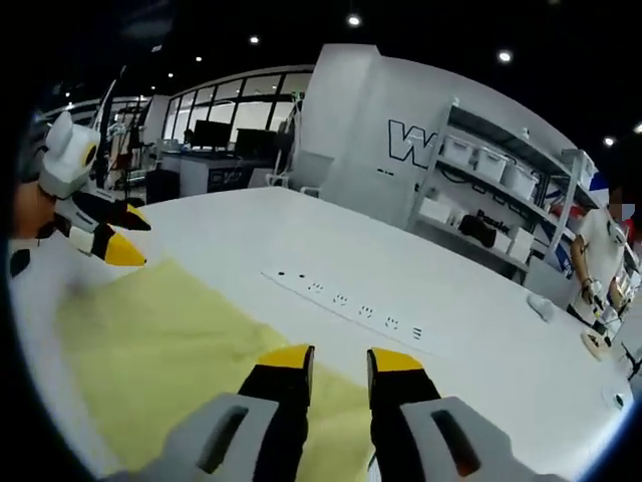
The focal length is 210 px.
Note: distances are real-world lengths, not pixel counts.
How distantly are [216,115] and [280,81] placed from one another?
1814 millimetres

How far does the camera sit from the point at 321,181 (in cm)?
206.8

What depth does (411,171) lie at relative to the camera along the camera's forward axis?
216.0 cm

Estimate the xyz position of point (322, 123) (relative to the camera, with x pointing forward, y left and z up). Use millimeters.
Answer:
(2112, 121, 1481)

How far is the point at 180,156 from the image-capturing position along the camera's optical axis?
168.6 centimetres

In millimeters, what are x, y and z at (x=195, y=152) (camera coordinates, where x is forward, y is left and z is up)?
(1922, 1640, 1188)

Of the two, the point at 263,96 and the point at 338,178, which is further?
the point at 263,96

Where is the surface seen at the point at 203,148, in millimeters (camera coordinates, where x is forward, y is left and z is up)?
(2125, 1682, 1345)

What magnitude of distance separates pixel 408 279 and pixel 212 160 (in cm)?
200.4

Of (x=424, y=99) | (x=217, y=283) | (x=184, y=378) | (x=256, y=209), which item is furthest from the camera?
(x=424, y=99)

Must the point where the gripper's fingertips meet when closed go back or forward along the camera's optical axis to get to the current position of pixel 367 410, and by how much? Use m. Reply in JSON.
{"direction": "forward", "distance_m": 0.024}

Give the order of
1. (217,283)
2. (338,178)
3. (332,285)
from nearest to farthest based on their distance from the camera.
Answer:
(217,283), (332,285), (338,178)

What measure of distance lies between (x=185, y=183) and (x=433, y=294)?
237.2 cm

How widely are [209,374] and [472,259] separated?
98.80 inches

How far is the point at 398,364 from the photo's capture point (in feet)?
0.271

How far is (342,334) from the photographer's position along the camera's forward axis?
247 millimetres

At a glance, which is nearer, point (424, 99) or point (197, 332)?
point (197, 332)

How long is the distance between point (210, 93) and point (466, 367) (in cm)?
593.6

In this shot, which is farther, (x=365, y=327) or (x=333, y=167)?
(x=333, y=167)

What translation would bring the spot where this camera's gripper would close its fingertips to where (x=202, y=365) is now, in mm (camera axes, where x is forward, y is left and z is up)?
(19, 131, -48)

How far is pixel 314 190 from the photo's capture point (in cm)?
191.1

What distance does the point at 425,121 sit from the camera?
1.905 metres

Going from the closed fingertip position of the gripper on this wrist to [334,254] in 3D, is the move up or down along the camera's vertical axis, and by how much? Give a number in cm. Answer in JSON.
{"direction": "up", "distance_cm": 5.0}

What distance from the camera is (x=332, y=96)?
197.7 cm

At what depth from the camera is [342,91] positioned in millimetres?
1921

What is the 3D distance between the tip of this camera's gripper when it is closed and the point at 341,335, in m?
0.126

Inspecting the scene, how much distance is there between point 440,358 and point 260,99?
4309 mm
